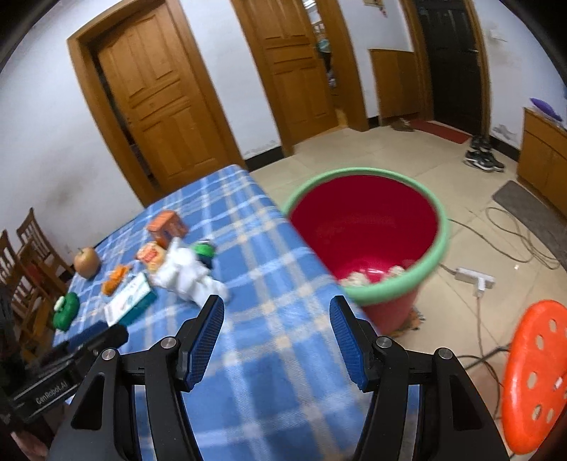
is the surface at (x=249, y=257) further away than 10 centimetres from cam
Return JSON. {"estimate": true}
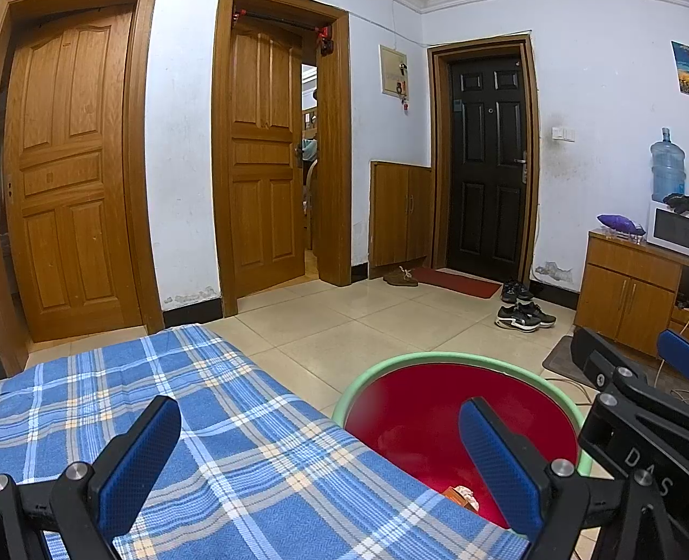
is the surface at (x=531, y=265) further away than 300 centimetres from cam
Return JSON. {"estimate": false}
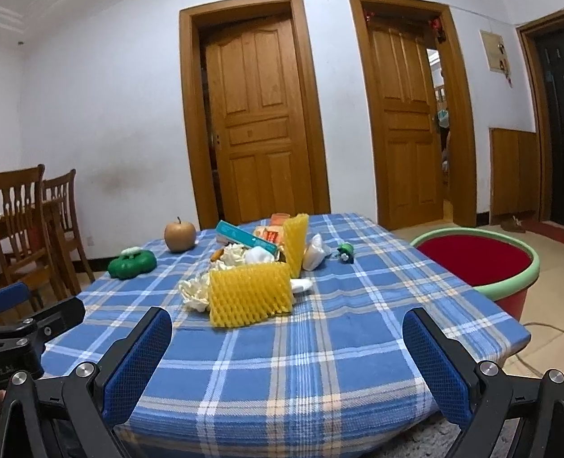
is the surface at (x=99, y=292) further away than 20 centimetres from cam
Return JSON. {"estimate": true}
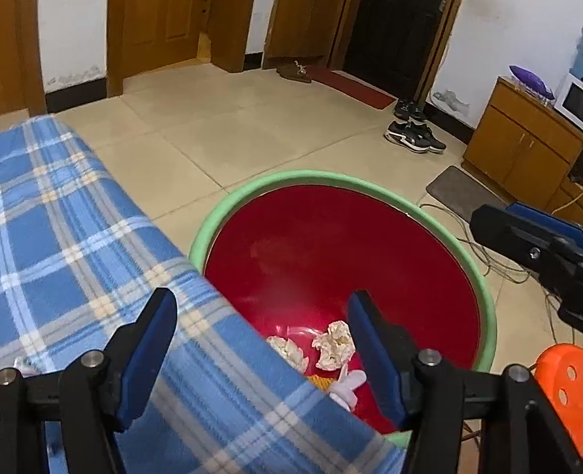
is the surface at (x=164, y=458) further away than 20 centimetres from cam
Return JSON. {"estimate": false}
